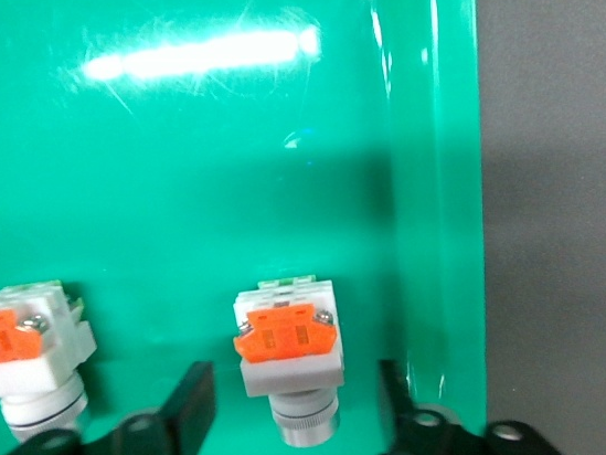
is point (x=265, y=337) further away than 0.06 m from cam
Yes

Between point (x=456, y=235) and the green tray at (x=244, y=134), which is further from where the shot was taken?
green tray at (x=244, y=134)

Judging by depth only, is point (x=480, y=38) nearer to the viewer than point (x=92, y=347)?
Yes

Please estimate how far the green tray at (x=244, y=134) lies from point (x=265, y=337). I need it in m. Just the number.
0.075

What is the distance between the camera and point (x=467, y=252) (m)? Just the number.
0.141

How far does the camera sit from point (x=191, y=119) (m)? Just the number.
0.162

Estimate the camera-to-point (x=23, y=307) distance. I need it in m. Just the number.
0.161

